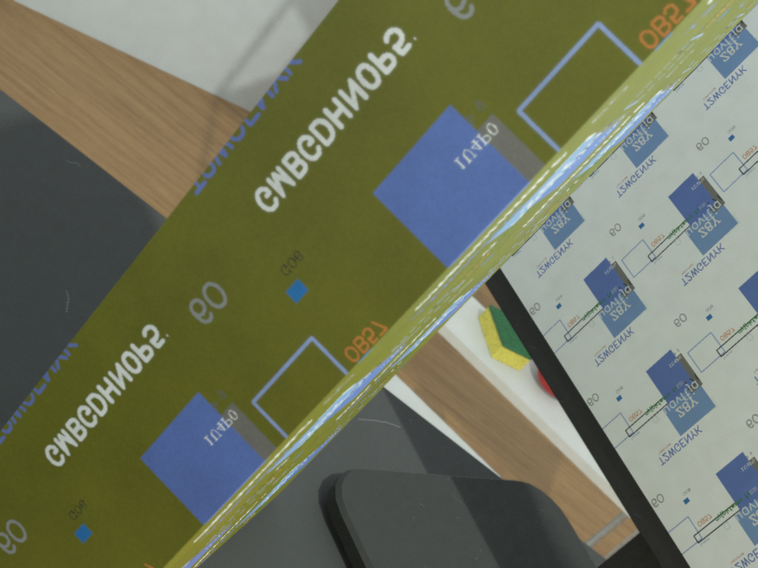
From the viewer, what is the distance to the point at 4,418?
0.464m

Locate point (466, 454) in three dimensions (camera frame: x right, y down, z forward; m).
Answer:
(0.046, 0.090, 0.662)

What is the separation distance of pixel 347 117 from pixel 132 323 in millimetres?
75

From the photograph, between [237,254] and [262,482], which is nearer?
[237,254]

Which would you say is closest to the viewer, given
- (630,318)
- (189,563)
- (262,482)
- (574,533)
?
(262,482)

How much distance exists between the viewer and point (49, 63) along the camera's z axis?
102.51 inches

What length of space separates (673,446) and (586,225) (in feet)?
0.359

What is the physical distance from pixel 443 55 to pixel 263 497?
23.2 centimetres

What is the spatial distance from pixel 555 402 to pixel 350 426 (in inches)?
55.85

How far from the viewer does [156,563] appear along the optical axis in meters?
0.310

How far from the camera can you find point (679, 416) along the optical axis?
0.526 m

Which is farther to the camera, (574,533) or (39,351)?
(574,533)

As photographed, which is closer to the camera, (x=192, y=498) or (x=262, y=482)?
(x=192, y=498)

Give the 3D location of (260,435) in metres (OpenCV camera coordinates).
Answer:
(-0.027, 0.035, 0.290)

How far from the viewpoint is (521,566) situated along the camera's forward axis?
0.598 metres

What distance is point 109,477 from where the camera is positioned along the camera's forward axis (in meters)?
0.309

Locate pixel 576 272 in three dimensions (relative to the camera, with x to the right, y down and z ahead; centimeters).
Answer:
(9.0, -0.5, 57.3)

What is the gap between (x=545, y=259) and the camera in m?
0.586

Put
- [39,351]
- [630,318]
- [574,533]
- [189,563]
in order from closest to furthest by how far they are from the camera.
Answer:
[189,563], [39,351], [630,318], [574,533]

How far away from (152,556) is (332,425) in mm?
119

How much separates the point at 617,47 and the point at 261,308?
97mm

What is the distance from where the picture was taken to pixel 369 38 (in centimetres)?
25.6

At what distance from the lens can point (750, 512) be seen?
1.635 feet
